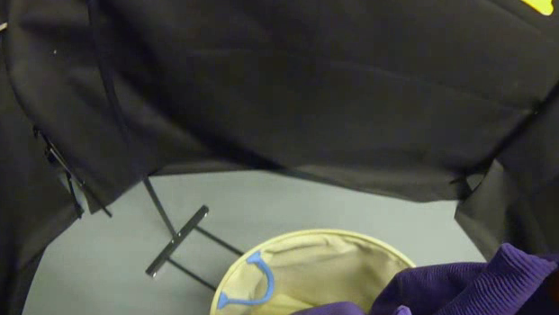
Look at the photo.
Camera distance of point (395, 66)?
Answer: 61.4 cm
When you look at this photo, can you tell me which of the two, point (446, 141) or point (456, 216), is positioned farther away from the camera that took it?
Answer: point (456, 216)
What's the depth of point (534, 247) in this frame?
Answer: 68.0 cm
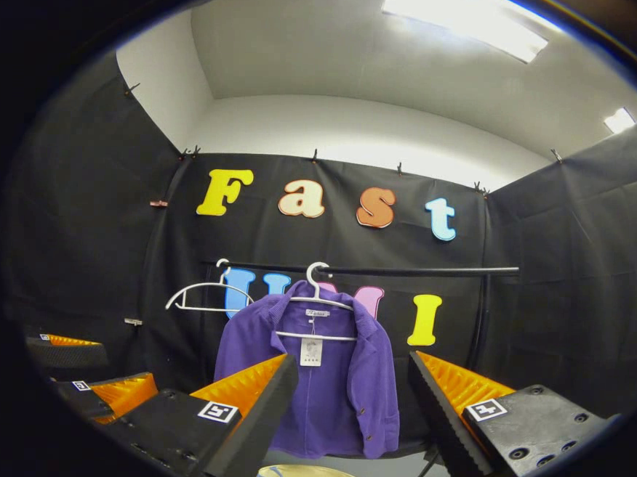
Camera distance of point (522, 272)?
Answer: 81.4 cm
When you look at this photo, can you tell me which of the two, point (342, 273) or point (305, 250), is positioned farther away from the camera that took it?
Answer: point (305, 250)
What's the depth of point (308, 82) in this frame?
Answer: 178.3 cm
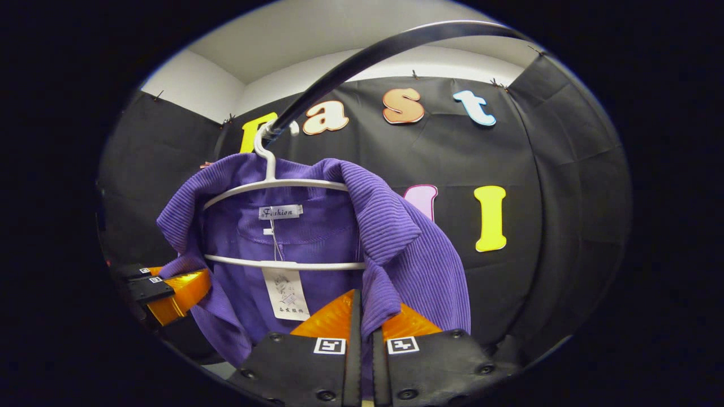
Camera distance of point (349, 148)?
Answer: 73.3 cm
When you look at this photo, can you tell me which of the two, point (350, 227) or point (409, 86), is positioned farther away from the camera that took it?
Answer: point (409, 86)
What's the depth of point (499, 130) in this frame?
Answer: 61.9 cm
